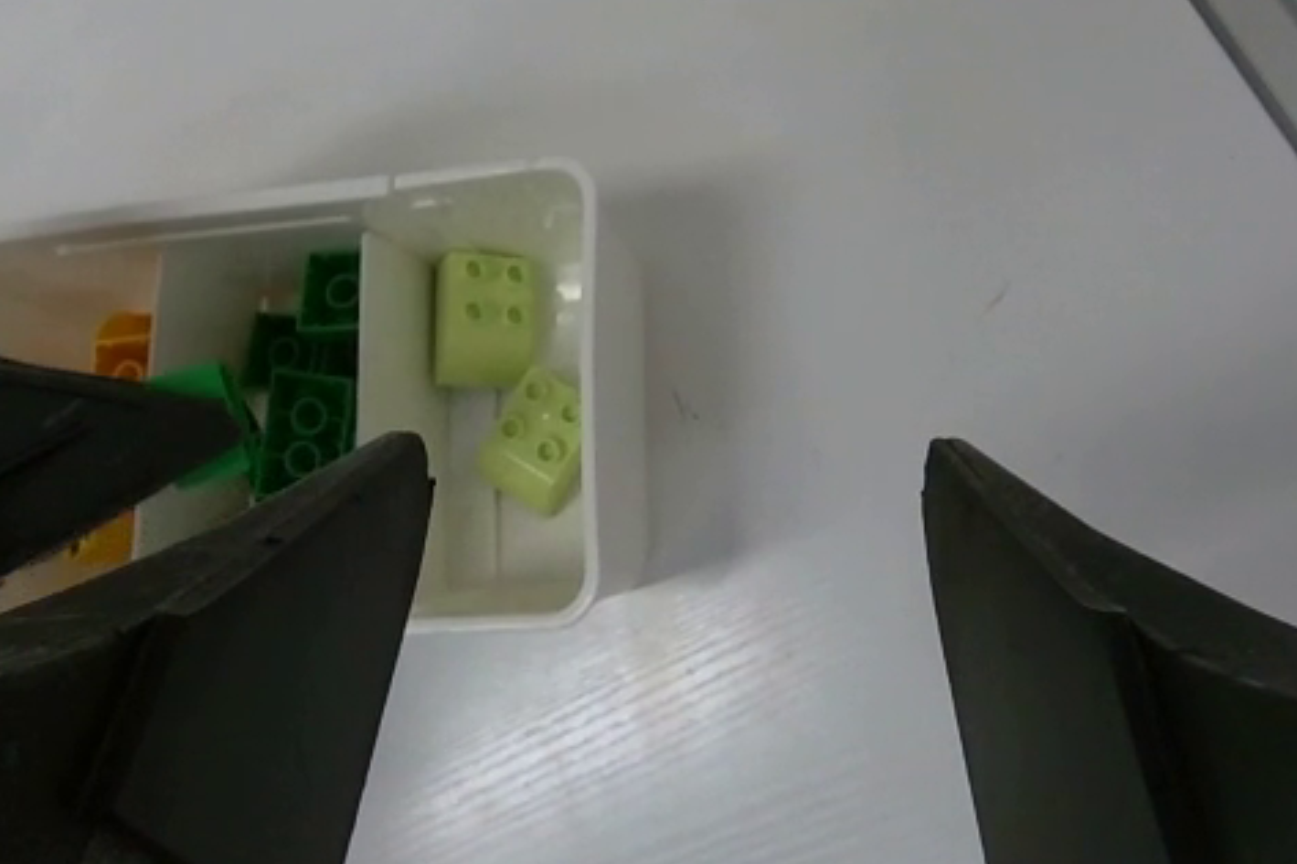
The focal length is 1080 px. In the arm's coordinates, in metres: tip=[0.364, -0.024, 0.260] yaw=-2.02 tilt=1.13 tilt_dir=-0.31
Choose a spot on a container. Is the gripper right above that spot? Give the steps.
Container: at (34, 289)
Spot straight below the gripper: (887, 539)
Gap right in the picture ≈ -0.322 m
Gap up in the picture ≈ 0.094 m
Picture right, in the arm's axes = (cos(yaw), sin(yaw)) = (cos(-2.02), sin(-2.02)) = (-0.434, -0.901)
Picture up, in the arm's axes = (-sin(yaw), cos(yaw)) = (0.901, -0.434)
Move = gap right * picture right + gap up * picture up = -0.322 * (-0.434, -0.901) + 0.094 * (0.901, -0.434) = (0.224, 0.249) m
New position = tip + move = (0.364, -0.024) + (0.224, 0.249) = (0.588, 0.225) m
Distance to move = sqrt(0.224^2 + 0.249^2) = 0.335 m
Lined up (within 0.02 m)? 0.335 >= 0.02, so no
